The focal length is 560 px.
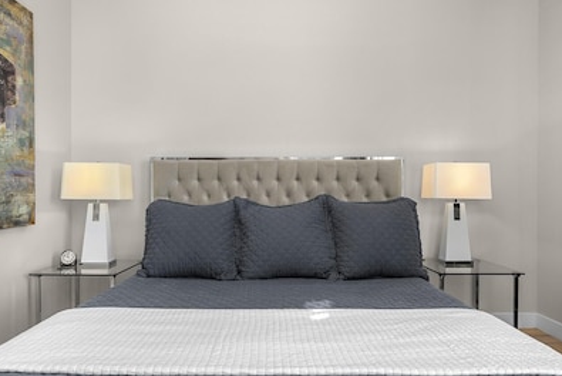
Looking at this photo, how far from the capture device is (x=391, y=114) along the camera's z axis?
4.11 meters

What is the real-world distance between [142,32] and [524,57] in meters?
2.81

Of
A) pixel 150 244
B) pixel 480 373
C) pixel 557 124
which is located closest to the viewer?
pixel 480 373

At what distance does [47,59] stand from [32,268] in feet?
4.54

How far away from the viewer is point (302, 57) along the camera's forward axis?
4.11 meters

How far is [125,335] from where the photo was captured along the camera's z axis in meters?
1.82

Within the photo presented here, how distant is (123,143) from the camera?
4.11 m

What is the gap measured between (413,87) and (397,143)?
0.42 m

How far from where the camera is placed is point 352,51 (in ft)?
13.5

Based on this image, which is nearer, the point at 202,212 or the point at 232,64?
the point at 202,212

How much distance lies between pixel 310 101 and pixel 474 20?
135 centimetres

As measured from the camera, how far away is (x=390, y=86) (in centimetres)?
412

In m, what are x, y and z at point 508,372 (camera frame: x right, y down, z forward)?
(0.61, 0.49, 1.49)

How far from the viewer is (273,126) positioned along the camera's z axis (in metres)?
4.10

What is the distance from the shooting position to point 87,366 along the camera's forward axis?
150 cm

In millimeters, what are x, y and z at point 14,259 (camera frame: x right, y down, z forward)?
(-1566, 423, 3291)

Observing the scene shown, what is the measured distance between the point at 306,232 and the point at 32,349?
1782mm

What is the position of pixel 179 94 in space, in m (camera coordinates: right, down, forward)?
(-0.74, -0.68, 4.10)

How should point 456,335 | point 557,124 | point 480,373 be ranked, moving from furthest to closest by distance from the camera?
point 557,124
point 456,335
point 480,373

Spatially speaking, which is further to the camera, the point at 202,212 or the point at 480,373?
the point at 202,212

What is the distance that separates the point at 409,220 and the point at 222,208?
1097 millimetres

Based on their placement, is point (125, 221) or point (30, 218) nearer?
point (30, 218)

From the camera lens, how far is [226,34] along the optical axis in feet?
13.5
